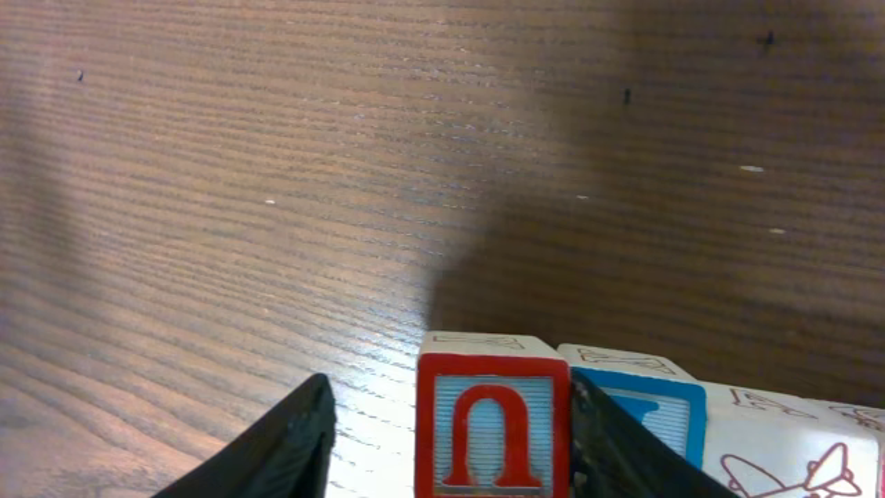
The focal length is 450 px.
[request] Drawing a vertical line through the white-faced block at 788,450, how many of the blue-faced block at 650,401 and the white-faced block at 788,450 lie strictly to its right in the picture: one or none?
[reply] none
[request] Is less or more of the white-faced block at 788,450 found on the photo's left half than on its right half?
[reply] less
[request] Sorting detections by x descending, would the blue-faced block at 650,401 come before or after an object sitting exactly at the image centre?
[reply] before
